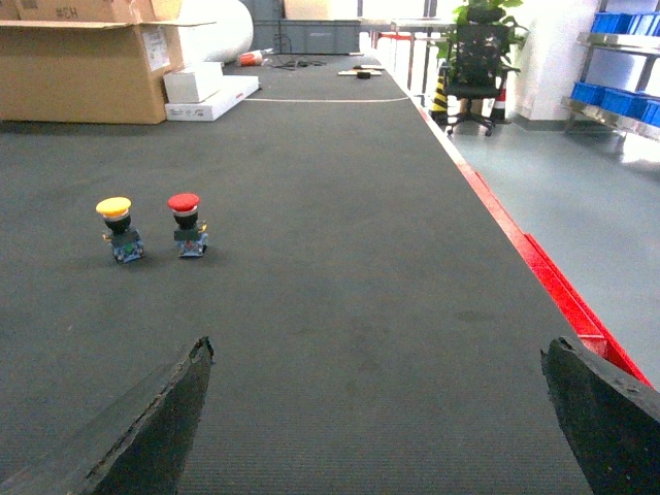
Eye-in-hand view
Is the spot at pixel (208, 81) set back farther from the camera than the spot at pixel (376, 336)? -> Yes.
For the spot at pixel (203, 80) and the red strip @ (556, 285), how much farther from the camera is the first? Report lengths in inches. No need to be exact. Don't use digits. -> Twenty-seven inches.
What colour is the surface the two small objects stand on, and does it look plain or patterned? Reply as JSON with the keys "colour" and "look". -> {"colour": "dark grey", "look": "plain"}
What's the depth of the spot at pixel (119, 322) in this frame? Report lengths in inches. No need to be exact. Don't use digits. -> Seventeen inches.
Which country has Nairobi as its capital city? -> Kenya
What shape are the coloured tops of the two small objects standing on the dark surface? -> Round and disc-like
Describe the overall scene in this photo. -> Two small objects, one with a yellow top and one with a red top, stand on a wide dark surface, with dark gripper fingers at the lower edges of the view. Cardboard and white boxes sit toward the back left, and an office chair, a green plant and shelving with blue containers are in the background on the right.
